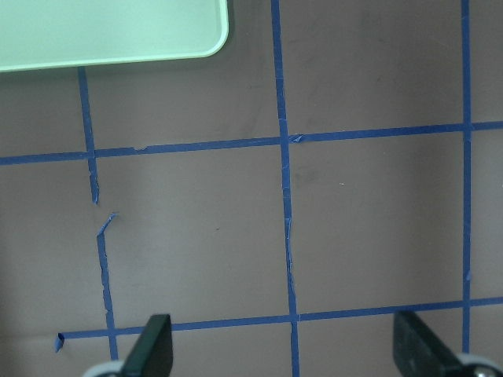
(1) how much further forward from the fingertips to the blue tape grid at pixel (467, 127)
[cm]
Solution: Still 32.1cm.
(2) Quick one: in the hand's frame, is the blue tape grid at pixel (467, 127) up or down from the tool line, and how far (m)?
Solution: Go 0.105m up.
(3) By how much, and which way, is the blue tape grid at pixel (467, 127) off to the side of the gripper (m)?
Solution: 0.259m right, more or less.
